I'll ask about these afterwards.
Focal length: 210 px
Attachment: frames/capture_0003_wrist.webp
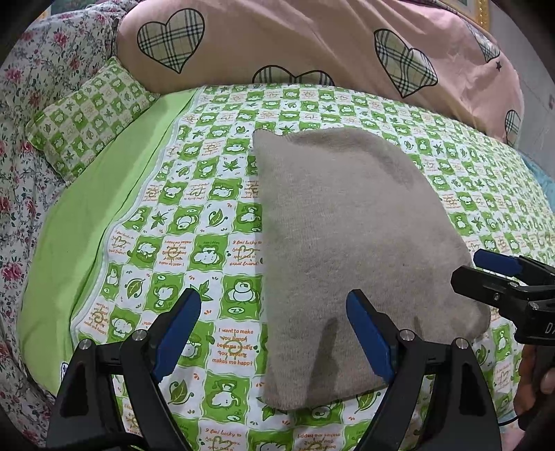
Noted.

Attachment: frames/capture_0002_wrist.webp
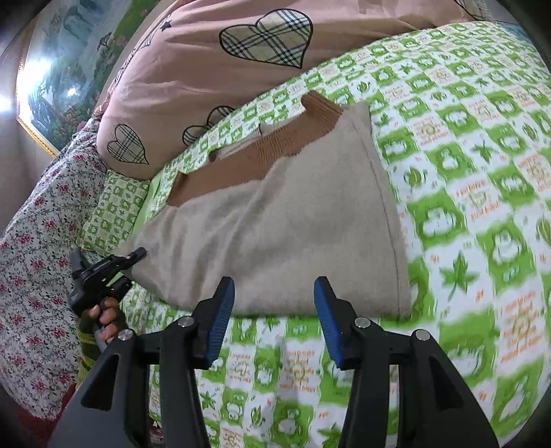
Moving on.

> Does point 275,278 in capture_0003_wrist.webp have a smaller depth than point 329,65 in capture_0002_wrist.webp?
Yes
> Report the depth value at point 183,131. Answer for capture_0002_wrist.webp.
Roughly 53.9 cm
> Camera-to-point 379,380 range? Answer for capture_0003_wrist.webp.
Roughly 11.4 cm
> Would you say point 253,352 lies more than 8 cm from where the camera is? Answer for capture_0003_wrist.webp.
Yes
